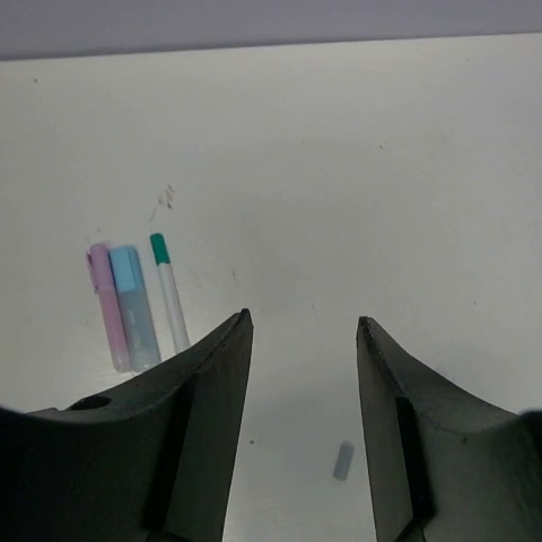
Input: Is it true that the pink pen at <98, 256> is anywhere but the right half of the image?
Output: yes
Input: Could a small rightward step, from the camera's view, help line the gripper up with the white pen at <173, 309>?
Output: no
